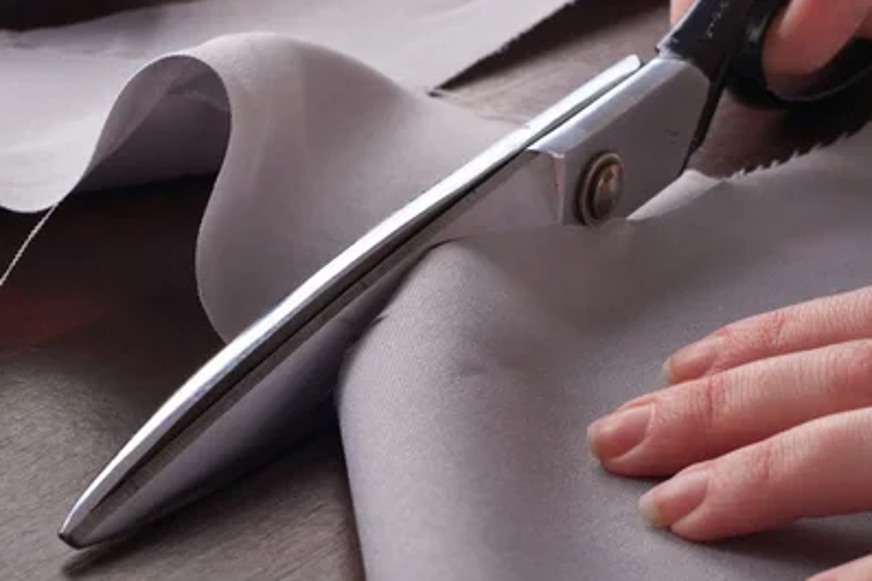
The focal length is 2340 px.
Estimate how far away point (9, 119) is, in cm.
50.5
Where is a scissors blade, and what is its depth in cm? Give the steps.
Pixel: (366, 279)
Edges: (60, 533), (686, 64)
Size in pixels = √((686 − 60)² + (533 − 64)²) = 782 px
True size ≈ 13.6 cm
Depth = focal length × true size / size in pixels = 2340 × 13.6 / 782 = 40.7 cm
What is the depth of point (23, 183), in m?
0.470
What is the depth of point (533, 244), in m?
0.430
